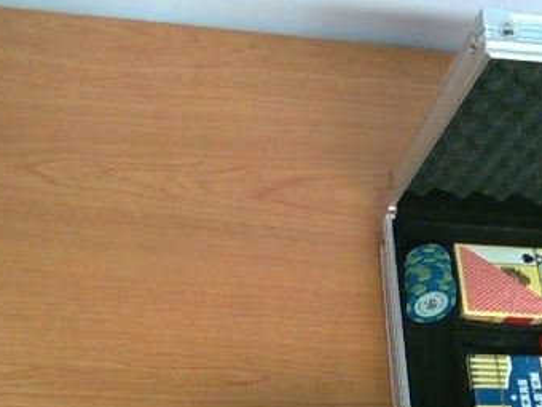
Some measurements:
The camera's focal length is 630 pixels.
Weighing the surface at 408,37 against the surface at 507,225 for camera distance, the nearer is the surface at 507,225.
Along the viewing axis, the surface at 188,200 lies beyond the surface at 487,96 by 16.6 centimetres.
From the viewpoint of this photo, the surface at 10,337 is 46.2 centimetres away.
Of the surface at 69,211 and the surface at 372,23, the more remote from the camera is the surface at 372,23.
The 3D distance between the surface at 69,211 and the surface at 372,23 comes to 36.5 centimetres.
